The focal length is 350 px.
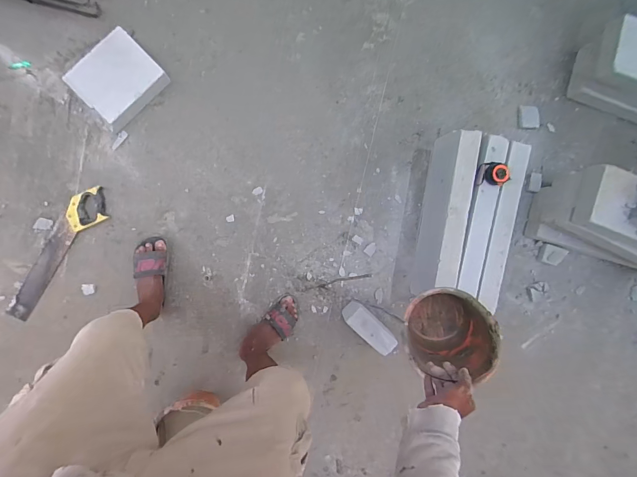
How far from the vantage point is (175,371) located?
1.259m

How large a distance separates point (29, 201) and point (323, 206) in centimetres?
101.4

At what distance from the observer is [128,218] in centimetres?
122.1

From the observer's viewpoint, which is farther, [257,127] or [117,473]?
[257,127]

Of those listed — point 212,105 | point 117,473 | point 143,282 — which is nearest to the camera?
point 117,473

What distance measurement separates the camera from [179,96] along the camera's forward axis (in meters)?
1.217

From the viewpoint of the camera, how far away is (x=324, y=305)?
132.6 centimetres

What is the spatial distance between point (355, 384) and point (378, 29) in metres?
1.348

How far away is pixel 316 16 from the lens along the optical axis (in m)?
1.271

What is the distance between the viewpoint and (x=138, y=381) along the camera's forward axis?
0.677 metres

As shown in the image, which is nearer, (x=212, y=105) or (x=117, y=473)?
(x=117, y=473)

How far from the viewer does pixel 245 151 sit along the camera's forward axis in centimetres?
126.0

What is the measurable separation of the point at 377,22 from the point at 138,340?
1.304 metres

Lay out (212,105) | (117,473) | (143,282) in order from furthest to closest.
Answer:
(212,105), (143,282), (117,473)

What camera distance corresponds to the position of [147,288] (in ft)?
3.647

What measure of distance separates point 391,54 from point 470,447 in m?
1.692

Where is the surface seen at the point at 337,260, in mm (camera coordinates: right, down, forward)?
(73, 84, 1331)

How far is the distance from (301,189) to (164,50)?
681 millimetres

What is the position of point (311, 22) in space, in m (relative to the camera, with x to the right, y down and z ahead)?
(-0.025, -0.784, 1.273)

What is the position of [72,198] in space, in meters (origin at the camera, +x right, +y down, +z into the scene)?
(-0.834, -0.135, 1.189)

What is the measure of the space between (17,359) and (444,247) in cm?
150.5

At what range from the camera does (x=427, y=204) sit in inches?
52.07
